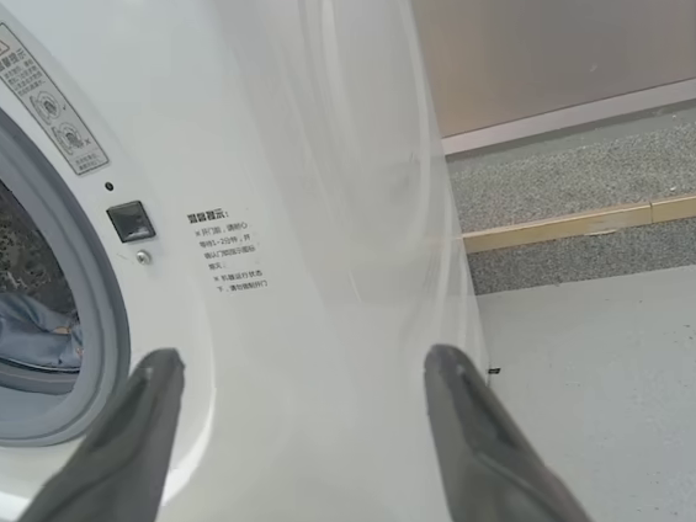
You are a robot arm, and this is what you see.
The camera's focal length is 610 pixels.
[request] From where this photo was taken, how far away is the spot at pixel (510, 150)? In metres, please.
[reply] 1.188 metres.
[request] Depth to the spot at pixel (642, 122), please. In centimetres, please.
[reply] 113.4 centimetres.
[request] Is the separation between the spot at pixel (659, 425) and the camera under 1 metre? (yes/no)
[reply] Yes.
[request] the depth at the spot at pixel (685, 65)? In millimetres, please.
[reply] 1136 millimetres.
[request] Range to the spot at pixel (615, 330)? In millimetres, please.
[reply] 853 millimetres.
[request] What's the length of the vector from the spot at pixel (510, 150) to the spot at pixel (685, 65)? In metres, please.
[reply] 0.336 metres.
